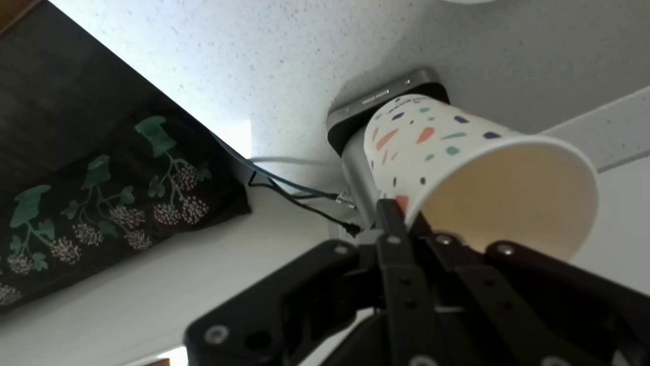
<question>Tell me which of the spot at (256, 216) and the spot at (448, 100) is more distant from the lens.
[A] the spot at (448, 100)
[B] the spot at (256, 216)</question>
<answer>[B] the spot at (256, 216)</answer>
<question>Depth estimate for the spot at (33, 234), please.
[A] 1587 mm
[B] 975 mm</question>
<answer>[B] 975 mm</answer>
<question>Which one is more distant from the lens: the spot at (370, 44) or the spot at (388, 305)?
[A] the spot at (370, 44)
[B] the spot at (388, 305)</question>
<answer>[A] the spot at (370, 44)</answer>
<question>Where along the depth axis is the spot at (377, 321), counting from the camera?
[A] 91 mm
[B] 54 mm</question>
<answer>[A] 91 mm</answer>
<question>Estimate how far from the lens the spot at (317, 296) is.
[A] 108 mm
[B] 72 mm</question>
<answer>[A] 108 mm</answer>
